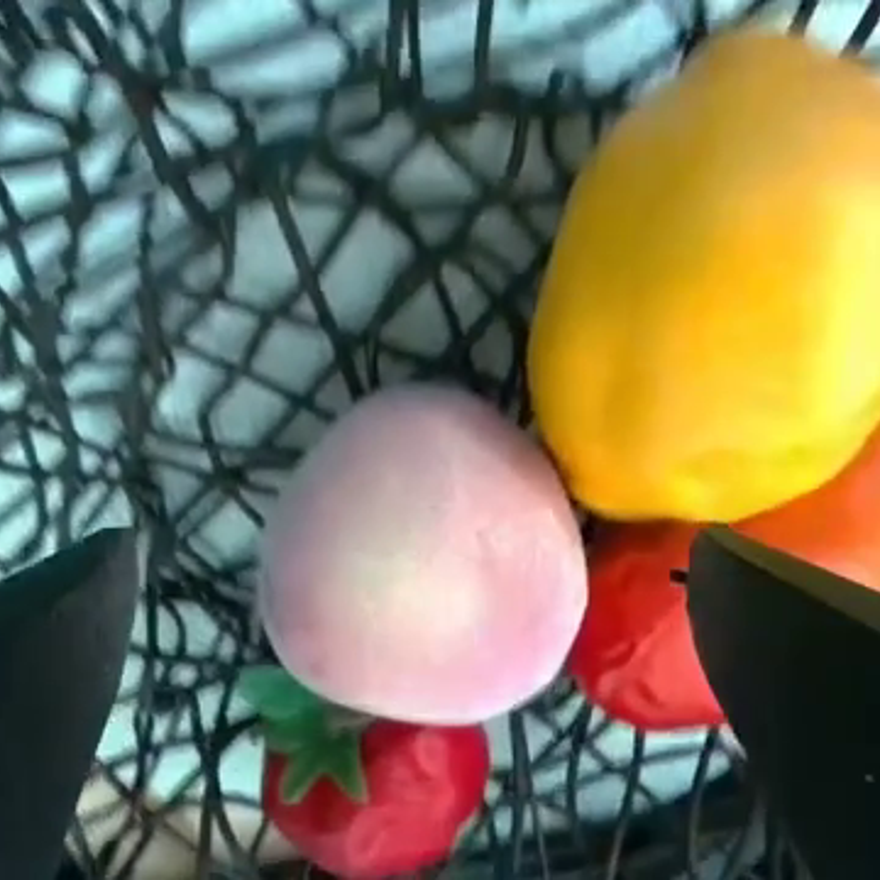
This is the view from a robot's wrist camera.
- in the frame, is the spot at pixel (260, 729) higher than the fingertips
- No.
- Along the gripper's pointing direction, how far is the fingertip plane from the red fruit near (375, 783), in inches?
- 2.8 in.
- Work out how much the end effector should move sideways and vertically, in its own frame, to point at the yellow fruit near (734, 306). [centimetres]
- Right: 5.9 cm, then up: 2.7 cm.
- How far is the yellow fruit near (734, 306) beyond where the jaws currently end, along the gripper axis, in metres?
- 0.049 m.
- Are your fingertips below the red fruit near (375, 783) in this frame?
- No.
